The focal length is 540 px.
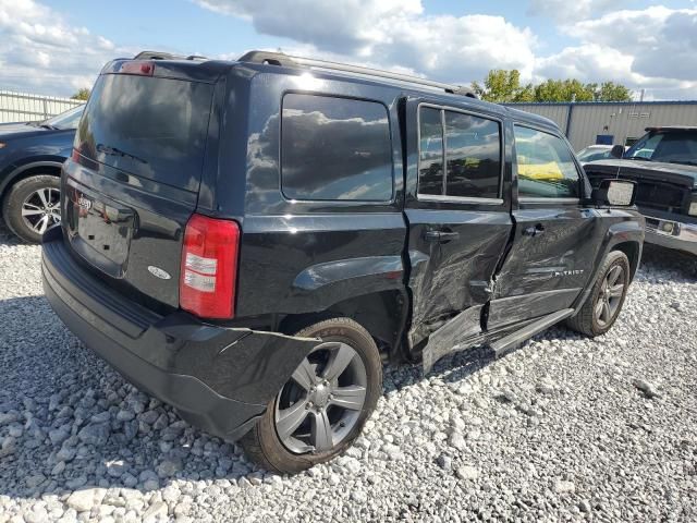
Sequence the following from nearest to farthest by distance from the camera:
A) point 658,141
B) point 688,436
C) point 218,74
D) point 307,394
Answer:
1. point 218,74
2. point 307,394
3. point 688,436
4. point 658,141

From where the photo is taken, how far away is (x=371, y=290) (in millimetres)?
2660

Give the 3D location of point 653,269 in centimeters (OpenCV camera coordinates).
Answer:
(431, 12, 757)

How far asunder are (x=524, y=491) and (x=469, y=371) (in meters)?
1.28

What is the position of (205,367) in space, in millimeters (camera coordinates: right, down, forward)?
(-589, 437, 2205)

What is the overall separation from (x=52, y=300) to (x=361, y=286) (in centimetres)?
173

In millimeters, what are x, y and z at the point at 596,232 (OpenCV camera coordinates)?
(1987, -231, 4301)

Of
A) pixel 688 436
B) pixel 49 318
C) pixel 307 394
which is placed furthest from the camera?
pixel 49 318

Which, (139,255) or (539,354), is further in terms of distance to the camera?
(539,354)

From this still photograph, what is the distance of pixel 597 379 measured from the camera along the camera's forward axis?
13.4ft

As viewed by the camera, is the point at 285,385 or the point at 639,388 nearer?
the point at 285,385

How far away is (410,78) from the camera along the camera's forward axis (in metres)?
3.10

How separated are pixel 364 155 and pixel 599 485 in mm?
2134

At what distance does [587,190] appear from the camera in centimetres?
425

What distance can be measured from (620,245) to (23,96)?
60.8 feet

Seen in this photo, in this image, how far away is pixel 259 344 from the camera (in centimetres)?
229

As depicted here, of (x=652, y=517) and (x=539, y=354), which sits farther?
(x=539, y=354)

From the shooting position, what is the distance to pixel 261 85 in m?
2.23

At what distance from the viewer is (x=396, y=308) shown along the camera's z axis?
292 centimetres

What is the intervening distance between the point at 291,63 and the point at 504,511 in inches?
92.1

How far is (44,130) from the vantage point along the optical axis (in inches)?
233

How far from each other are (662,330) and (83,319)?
16.9 ft

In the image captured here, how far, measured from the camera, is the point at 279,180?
229 cm
